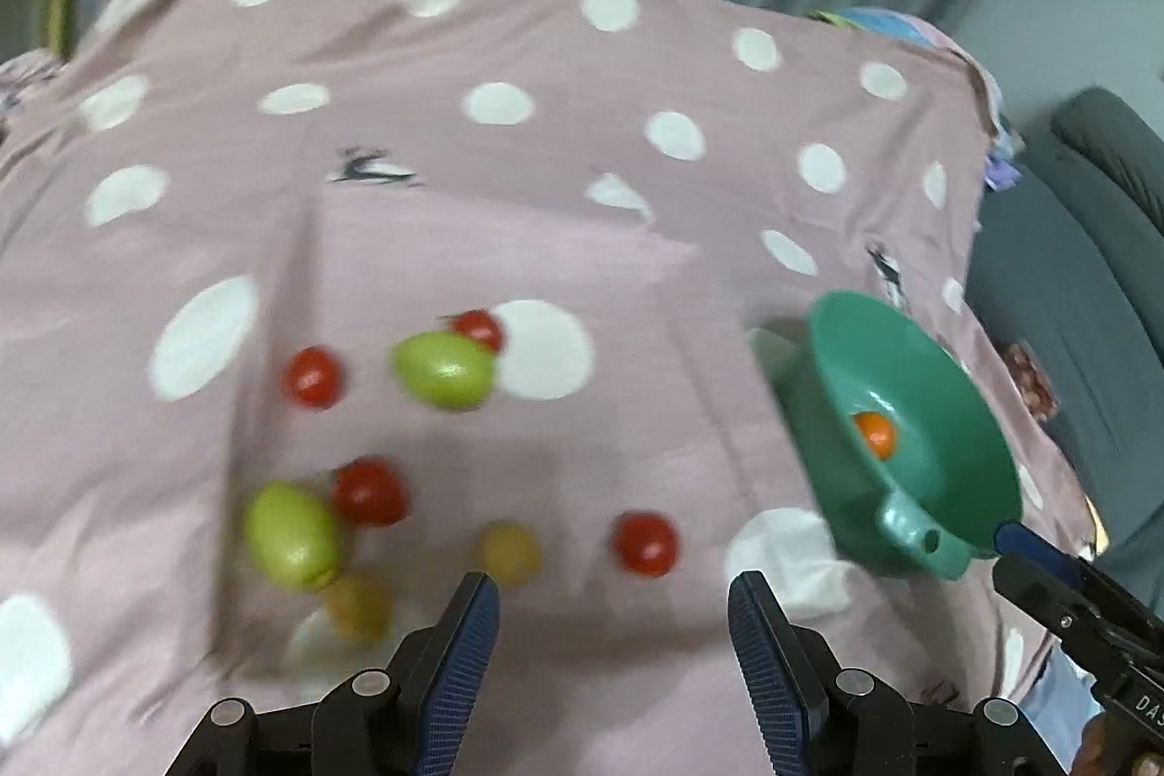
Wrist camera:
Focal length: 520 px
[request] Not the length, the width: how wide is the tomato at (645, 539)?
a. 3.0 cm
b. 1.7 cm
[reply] a
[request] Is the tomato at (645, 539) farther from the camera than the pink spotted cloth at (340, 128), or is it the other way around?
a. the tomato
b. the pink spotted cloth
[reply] b
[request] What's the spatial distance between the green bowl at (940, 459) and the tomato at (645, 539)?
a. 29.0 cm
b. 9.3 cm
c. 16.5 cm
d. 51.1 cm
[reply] a
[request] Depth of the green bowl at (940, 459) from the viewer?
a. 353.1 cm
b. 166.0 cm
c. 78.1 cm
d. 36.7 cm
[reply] d
